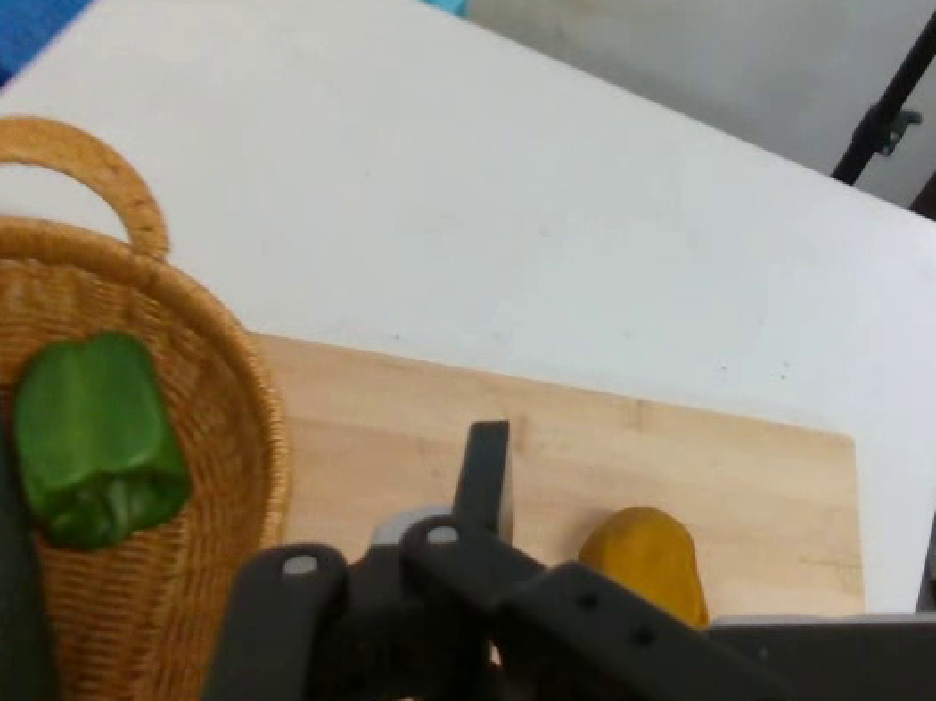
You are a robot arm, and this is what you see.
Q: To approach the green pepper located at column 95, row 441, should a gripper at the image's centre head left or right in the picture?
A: left
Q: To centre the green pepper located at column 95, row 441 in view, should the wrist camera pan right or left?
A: left
